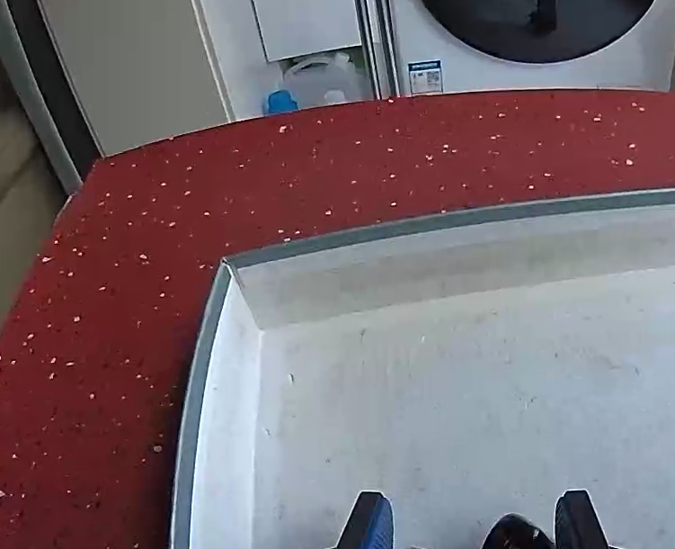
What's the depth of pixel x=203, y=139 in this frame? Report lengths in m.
0.337 m
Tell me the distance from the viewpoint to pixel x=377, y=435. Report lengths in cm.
16.1 cm
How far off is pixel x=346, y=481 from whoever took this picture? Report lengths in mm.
153 mm
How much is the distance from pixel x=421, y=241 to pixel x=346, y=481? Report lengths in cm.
7.8 cm
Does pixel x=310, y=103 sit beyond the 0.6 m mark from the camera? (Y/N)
Y
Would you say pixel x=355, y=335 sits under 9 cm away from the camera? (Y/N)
N
